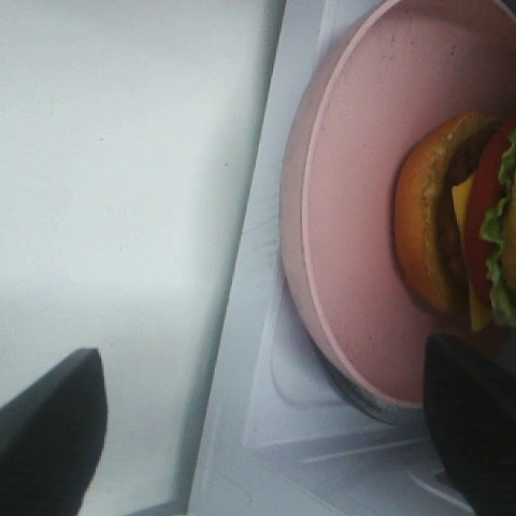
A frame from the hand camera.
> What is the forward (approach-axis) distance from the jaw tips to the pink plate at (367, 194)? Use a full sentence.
The axial distance from the jaws to the pink plate at (367, 194) is 170 millimetres.
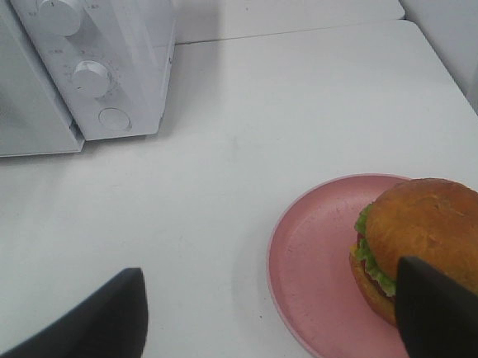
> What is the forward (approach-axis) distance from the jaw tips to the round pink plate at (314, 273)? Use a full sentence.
The axial distance from the jaws to the round pink plate at (314, 273) is 232 millimetres.
